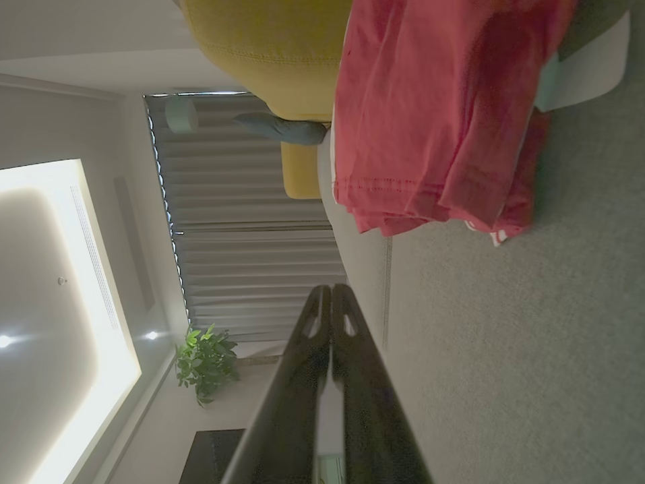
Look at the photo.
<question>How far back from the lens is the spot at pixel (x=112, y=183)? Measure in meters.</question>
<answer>roughly 3.36 metres</answer>
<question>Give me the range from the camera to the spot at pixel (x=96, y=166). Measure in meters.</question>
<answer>roughly 3.14 metres</answer>
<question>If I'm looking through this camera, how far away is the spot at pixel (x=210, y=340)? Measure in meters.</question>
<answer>roughly 3.63 metres</answer>
